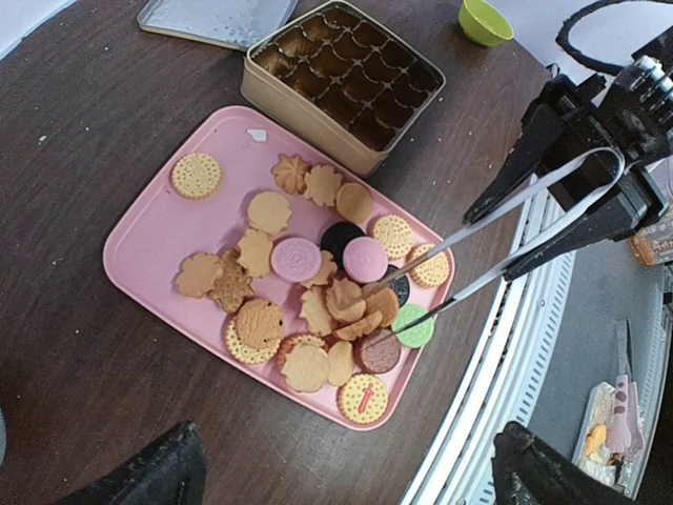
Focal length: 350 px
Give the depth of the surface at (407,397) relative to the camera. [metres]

It's 0.337 m away.

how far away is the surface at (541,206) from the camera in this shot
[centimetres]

The surface at (541,206) sits about 47.8 cm away.

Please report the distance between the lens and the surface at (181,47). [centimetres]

About 34.2 cm.

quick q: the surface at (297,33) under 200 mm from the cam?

no

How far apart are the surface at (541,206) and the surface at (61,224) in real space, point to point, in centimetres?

About 60.7 cm apart.

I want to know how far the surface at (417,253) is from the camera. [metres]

It's about 0.365 m away.

